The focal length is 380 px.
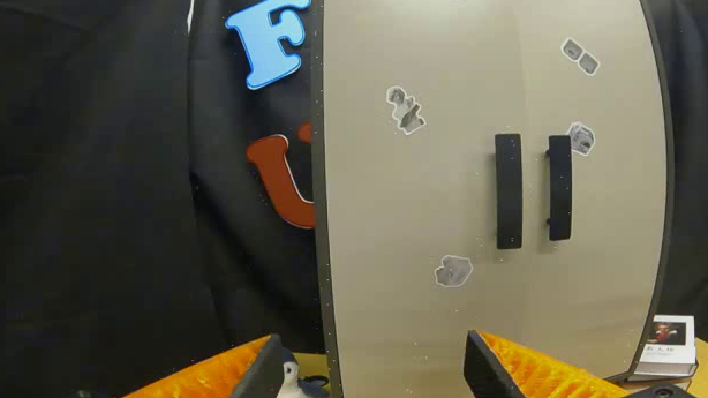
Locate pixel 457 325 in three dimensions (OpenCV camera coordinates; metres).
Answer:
(0.133, 0.194, 0.457)

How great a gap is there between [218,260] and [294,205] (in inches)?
13.50

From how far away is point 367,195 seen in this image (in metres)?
0.436

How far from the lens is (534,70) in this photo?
0.399 m

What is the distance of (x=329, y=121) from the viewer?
42.7cm

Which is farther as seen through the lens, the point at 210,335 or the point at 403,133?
the point at 210,335

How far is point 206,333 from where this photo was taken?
3.531 ft

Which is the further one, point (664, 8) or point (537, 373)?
point (664, 8)

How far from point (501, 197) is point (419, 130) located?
0.437 feet

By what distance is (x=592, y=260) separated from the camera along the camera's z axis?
17.06 inches

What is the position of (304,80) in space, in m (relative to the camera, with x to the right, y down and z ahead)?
(-0.152, -0.401, 1.062)

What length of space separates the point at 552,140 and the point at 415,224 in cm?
20.7

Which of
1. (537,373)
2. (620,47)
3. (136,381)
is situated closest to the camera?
(537,373)

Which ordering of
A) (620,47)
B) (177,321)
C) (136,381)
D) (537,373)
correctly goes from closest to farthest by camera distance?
(537,373) < (620,47) < (136,381) < (177,321)

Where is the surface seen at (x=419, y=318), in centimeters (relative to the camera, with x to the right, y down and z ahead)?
(8.2, 17.8, 45.8)

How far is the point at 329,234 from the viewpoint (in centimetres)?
44.5

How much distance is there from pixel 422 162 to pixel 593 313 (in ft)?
1.206

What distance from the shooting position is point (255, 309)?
121.3 centimetres

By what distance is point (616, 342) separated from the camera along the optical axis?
454 mm

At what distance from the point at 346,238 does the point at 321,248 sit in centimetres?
3.4

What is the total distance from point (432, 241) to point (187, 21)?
104.8 cm

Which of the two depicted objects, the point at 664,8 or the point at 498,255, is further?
the point at 664,8

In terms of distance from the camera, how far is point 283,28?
103.2 cm
